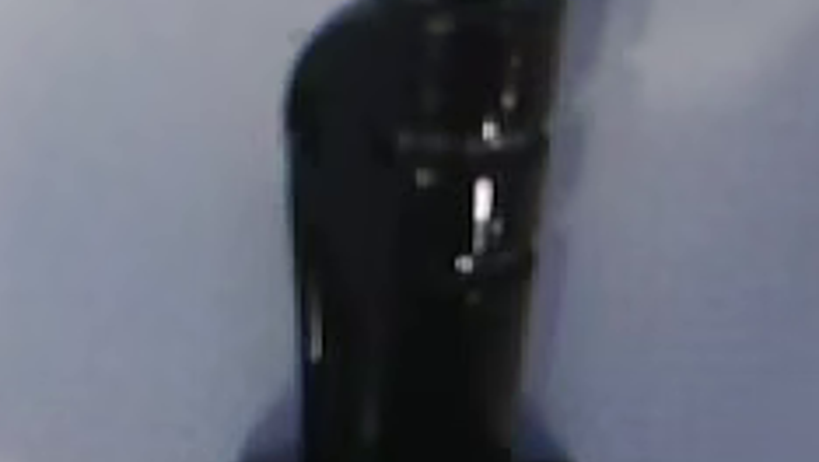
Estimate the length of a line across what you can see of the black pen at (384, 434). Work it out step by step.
Physical span ≈ 1.3 cm
Edges: (303, 427), (512, 447)
Span in pixels = √((512 - 303)² + (447 - 427)²) = 210 px
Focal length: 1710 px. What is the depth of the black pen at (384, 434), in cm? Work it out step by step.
Depth = focal length · physical span / span in pixels = 1710 · 1.3 / 210 = 10.6 cm
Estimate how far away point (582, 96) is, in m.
0.11
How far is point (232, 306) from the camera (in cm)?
11.5
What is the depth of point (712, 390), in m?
0.11
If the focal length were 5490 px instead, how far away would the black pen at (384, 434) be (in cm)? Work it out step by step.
Depth = focal length · physical span / span in pixels = 5490 · 1.3 / 210 = 34.0 cm
